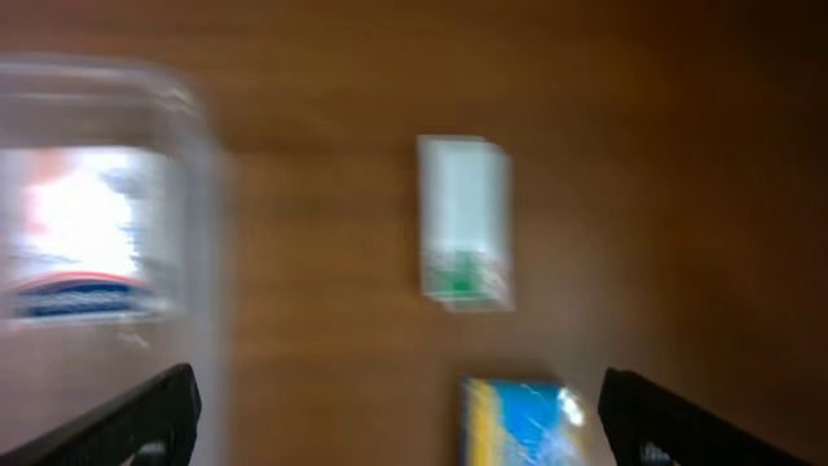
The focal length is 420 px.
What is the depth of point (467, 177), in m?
0.322
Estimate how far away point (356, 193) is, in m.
0.327
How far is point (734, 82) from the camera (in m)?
0.391
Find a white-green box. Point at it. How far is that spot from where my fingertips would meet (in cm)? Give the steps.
Where the fingertips would meet: pixel (409, 385), depth ≈ 9.5 cm
White-green box: pixel (463, 163), depth ≈ 32.2 cm
Forward = object depth - fingertip depth = 32.2 - 9.5 = 22.7 cm
Right of the fingertips ≈ 4.1 cm
Down from the fingertips ≈ -8.7 cm
Straight-line distance = √(forward² + right² + down²) = √(22.7² + 4.1² + (-8.7)²) = 24.7 cm
